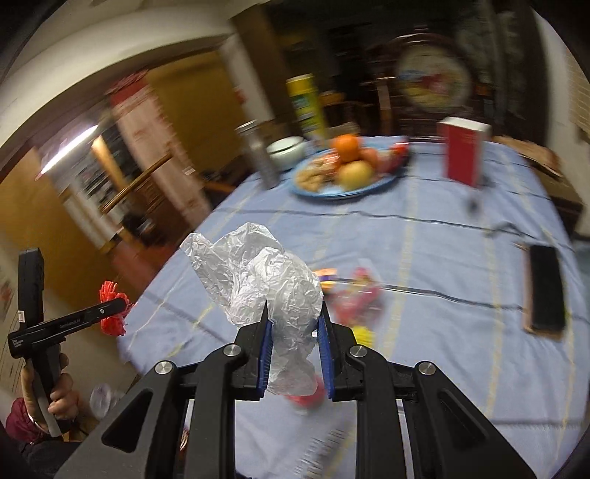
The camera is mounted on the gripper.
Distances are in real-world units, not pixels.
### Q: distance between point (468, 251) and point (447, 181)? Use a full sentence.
A string stretched from point (468, 251) to point (447, 181) would measure 227 mm.

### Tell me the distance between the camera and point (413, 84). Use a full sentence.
Seen from the camera, point (413, 84) lies at a depth of 395 mm.

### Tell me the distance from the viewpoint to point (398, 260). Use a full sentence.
Point (398, 260) appears at a camera distance of 337 mm.

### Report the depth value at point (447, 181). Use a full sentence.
From the viewpoint of this photo, point (447, 181) is 432 mm away.

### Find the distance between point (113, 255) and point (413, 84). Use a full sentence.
Point (113, 255) and point (413, 84) sit about 5053 mm from each other.

